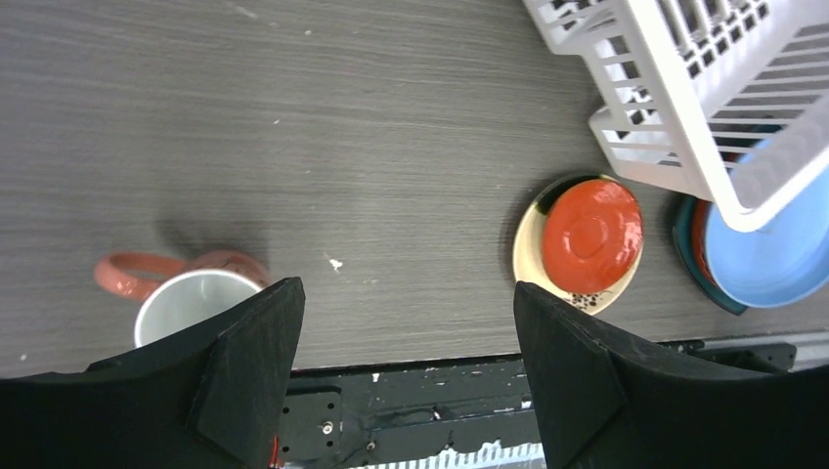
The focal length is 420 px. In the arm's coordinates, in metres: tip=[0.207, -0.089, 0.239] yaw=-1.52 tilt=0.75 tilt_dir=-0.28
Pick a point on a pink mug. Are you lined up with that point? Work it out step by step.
Pink mug: pixel (191, 280)
Where the gripper would land, going straight down: (332, 214)
Gap right in the picture ~ -0.096 m
Gap up in the picture ~ -0.027 m
Picture right, in the arm's axes = (cos(yaw), sin(yaw)) = (cos(-1.52), sin(-1.52)) = (0.051, -0.999)
Picture up, in the arm's axes = (-sin(yaw), cos(yaw)) = (0.999, 0.051)
Move = gap right * picture right + gap up * picture up = -0.096 * (0.051, -0.999) + (-0.027) * (0.999, 0.051) = (-0.032, 0.095) m
Target = tip + move = (0.207, -0.089) + (-0.032, 0.095) = (0.175, 0.006) m
Distance to move = sqrt((-0.032)**2 + 0.095**2) = 0.100 m
Lined up (within 0.02 m)? 0.100 >= 0.02, so no
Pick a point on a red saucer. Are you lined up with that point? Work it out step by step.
Red saucer: pixel (591, 241)
Where the gripper would land, going straight down: (332, 214)
Gap right in the picture ~ 0.254 m
Gap up in the picture ~ -0.033 m
Picture right, in the arm's axes = (cos(yaw), sin(yaw)) = (cos(-1.52), sin(-1.52)) = (0.051, -0.999)
Picture up, in the arm's axes = (-sin(yaw), cos(yaw)) = (0.999, 0.051)
Move = gap right * picture right + gap up * picture up = 0.254 * (0.051, -0.999) + (-0.033) * (0.999, 0.051) = (-0.020, -0.255) m
Target = tip + move = (0.207, -0.089) + (-0.020, -0.255) = (0.187, -0.344) m
Distance to move = sqrt((-0.020)**2 + (-0.255)**2) = 0.256 m
Lined up (within 0.02 m)? 0.256 >= 0.02, so no
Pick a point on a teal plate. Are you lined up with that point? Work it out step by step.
Teal plate: pixel (680, 230)
Where the gripper would land, going straight down: (332, 214)
Gap right in the picture ~ 0.364 m
Gap up in the picture ~ -0.025 m
Picture right, in the arm's axes = (cos(yaw), sin(yaw)) = (cos(-1.52), sin(-1.52)) = (0.051, -0.999)
Picture up, in the arm's axes = (-sin(yaw), cos(yaw)) = (0.999, 0.051)
Move = gap right * picture right + gap up * picture up = 0.364 * (0.051, -0.999) + (-0.025) * (0.999, 0.051) = (-0.006, -0.365) m
Target = tip + move = (0.207, -0.089) + (-0.006, -0.365) = (0.201, -0.454) m
Distance to move = sqrt((-0.006)**2 + (-0.365)**2) = 0.365 m
Lined up (within 0.02 m)? 0.365 >= 0.02, so no
